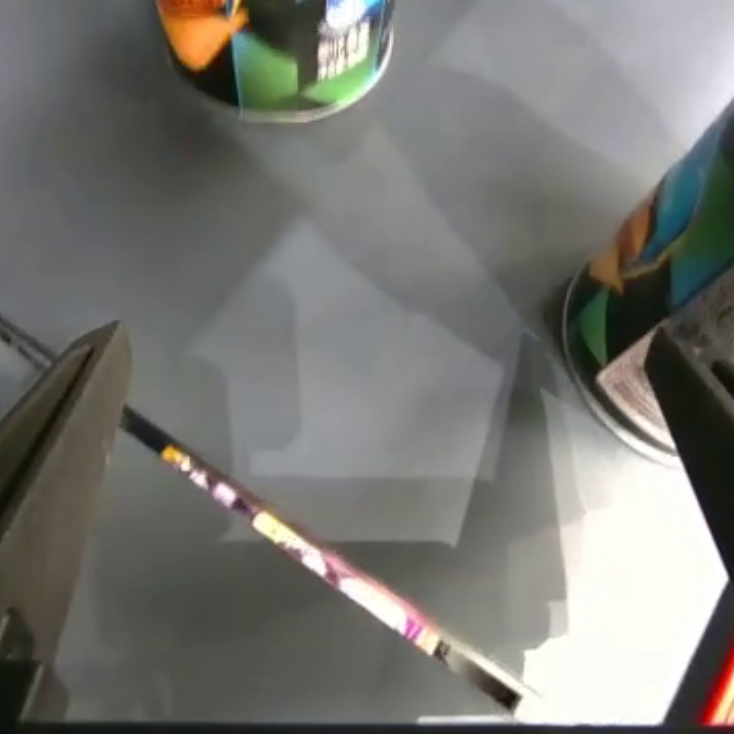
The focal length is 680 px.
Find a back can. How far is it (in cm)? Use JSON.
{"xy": [284, 41], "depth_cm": 16.6}
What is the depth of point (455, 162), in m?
0.190
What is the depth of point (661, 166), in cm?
19.1
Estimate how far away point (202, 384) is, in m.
0.167
